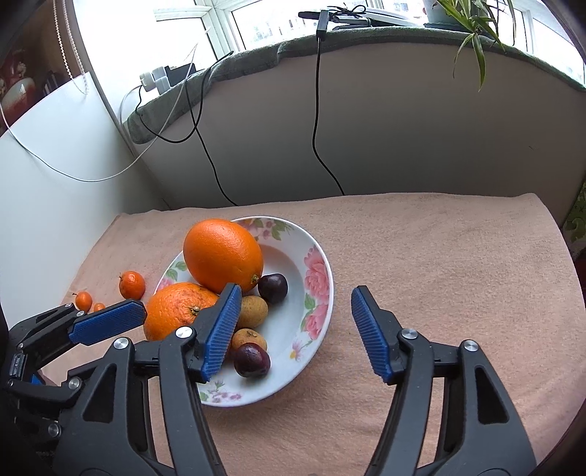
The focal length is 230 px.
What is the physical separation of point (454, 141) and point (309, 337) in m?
0.360

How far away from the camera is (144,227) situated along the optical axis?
0.351m

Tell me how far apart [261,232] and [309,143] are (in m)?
0.205

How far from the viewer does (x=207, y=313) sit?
0.086 m

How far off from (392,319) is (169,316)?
0.448ft

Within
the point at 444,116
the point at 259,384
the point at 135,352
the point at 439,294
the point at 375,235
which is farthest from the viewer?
the point at 444,116

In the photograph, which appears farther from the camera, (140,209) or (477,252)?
(140,209)

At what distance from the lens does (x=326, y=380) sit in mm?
135

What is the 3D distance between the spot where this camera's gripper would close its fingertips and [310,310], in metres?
0.034

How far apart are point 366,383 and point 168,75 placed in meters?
0.589

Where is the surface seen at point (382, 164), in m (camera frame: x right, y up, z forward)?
(0.147, 0.112, 0.349)

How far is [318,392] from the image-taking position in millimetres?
130

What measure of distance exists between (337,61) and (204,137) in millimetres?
276

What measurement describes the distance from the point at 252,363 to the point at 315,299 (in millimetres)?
64

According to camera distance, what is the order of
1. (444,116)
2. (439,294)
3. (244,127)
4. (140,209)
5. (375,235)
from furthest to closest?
(140,209) → (244,127) → (444,116) → (375,235) → (439,294)

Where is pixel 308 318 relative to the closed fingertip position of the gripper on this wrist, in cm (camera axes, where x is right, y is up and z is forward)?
(0.8, -2.5, 2.3)

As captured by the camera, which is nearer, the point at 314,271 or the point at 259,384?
the point at 259,384

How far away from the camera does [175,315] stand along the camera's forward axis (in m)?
0.131

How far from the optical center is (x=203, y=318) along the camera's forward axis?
0.272 feet

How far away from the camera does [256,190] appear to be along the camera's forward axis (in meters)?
0.454

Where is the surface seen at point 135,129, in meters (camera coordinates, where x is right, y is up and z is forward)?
(-0.379, 0.244, 0.396)

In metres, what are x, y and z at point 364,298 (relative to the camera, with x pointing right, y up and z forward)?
(0.032, -0.031, 0.099)

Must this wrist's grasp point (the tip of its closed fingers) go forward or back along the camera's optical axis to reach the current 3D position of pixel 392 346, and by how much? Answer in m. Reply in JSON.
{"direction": "back", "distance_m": 0.063}

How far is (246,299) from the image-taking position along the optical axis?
0.552ft

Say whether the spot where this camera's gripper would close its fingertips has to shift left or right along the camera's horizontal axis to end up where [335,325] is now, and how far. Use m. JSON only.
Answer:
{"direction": "right", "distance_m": 0.031}

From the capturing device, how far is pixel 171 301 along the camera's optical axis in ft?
0.455

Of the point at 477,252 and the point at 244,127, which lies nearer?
the point at 477,252
